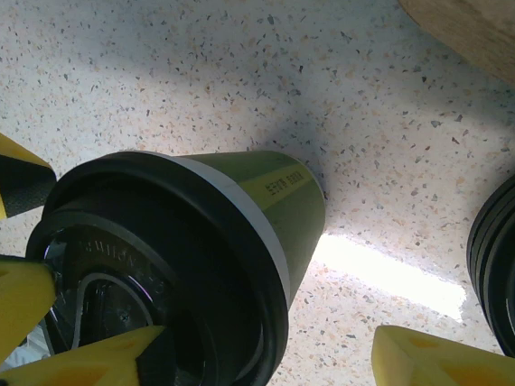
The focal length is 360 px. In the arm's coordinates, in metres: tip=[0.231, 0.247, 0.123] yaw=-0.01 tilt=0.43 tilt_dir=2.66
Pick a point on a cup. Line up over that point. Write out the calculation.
Cup: at (283, 199)
Going straight down, the gripper lands at: (275, 337)
Offset right in the image ≈ -0.012 m (as if seen from straight overhead; perspective puts the point's pixel right of the landing spot)
Offset up in the image ≈ 0.028 m
Image right, in the arm's axes = (cos(yaw), sin(yaw)) = (cos(-0.01), sin(-0.01)) = (1.000, -0.010)
Image up, in the arm's axes = (-sin(yaw), cos(yaw)) = (0.010, 1.000)
Move = offset right * image right + offset up * image up = -0.012 * (1.000, -0.010) + 0.028 * (0.010, 1.000) = (-0.012, 0.028) m
New position = tip + move = (0.231, 0.247) + (-0.012, 0.028) = (0.219, 0.275) m
Distance to move = sqrt((-0.012)^2 + 0.028^2) = 0.030 m
Lined up already (within 0.02 m)? 0.030 >= 0.02, so no
